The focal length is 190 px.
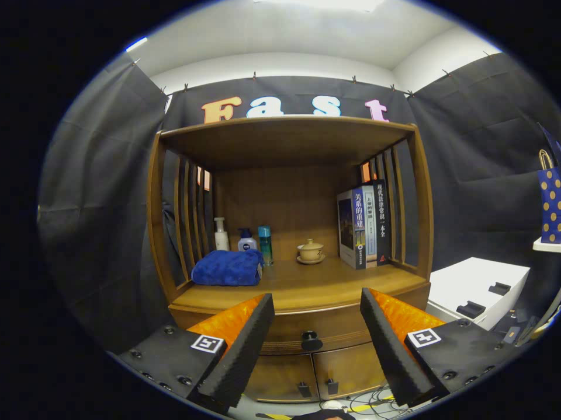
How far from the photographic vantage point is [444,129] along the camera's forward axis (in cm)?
93.2

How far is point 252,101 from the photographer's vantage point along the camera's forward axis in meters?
1.15

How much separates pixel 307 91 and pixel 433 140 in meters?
1.08

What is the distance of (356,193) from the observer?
49.6 centimetres

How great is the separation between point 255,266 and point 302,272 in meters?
0.14

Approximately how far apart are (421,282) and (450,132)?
1.40m

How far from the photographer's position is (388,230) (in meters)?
0.48

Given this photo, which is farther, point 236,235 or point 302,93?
point 302,93

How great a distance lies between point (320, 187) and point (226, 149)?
380 millimetres

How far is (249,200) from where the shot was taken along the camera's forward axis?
700mm

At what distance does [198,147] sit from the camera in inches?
17.41

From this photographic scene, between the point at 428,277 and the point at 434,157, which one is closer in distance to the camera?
the point at 428,277

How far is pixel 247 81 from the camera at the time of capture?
1.18 m

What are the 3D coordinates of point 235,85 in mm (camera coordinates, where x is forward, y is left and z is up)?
(1176, 413, 1124)

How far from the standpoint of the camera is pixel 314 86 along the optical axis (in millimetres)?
1189

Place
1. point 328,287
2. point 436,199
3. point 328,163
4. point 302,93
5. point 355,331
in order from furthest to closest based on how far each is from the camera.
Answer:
1. point 302,93
2. point 436,199
3. point 328,163
4. point 328,287
5. point 355,331

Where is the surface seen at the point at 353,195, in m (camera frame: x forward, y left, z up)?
(0.497, -0.198, 0.049)

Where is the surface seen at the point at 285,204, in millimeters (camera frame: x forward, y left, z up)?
(699, -17, 23)

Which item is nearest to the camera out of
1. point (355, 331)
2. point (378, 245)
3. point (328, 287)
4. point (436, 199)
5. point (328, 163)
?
point (355, 331)

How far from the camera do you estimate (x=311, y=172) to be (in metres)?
0.71

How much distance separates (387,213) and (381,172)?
0.493 feet

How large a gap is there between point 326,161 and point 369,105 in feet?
3.47
